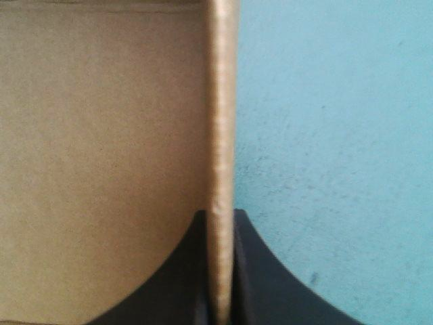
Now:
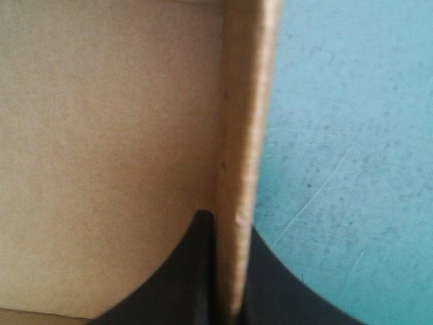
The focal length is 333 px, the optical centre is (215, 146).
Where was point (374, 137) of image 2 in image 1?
[250, 151]
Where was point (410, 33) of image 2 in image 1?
[270, 89]
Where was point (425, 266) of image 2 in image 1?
[287, 239]
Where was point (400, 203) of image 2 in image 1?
[268, 195]
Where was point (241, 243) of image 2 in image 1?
moved
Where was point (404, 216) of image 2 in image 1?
[271, 204]
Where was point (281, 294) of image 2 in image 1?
on the gripper
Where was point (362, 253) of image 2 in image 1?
hidden
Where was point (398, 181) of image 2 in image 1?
[266, 180]
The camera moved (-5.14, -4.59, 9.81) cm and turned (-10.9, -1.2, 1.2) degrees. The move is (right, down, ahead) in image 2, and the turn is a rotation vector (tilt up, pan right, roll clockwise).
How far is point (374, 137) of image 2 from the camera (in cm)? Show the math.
Same point in image 1: (250, 151)
Lens distortion: small
Without the rotation = (250, 151) rotated by (10.9, 1.2, -1.2) degrees = (257, 86)
Disparity in x = 257 − 374 = -117 px
Pixels from centre = 257 − 215 = 42 px
Depth = (focal length × move right − pixels from centre × move ahead) / disparity = (333 × (-5.14) − 42 × 9.81) / (-117) = (-1711.62 − 412.02) / (-117) = -2123.64 / (-117) = 18.2 cm
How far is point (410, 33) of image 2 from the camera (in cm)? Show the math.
Same point in image 1: (270, 89)
Lens distortion: small
Without the rotation = (270, 89) rotated by (10.9, 1.2, -1.2) degrees = (278, 19)
Disparity in x = 278 − 410 = -132 px
Pixels from centre = 278 − 215 = 63 px
Depth = (focal length × move right − pixels from centre × move ahead) / disparity = (333 × (-5.14) − 63 × 9.81) / (-132) = (-1711.62 − 618.03) / (-132) = -2329.65 / (-132) = 17.6 cm
